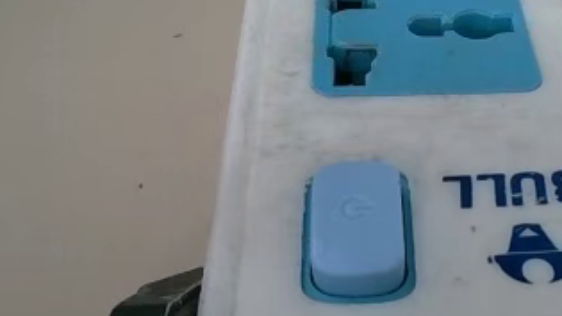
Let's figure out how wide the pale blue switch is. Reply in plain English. To fit around the pale blue switch, the fingers should spread 1.0 cm.
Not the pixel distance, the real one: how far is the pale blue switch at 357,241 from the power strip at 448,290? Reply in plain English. The real-world distance between the pale blue switch at 357,241 and the power strip at 448,290 is approximately 1.1 cm.
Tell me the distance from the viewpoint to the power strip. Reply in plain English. The power strip is at a depth of 7.4 cm.
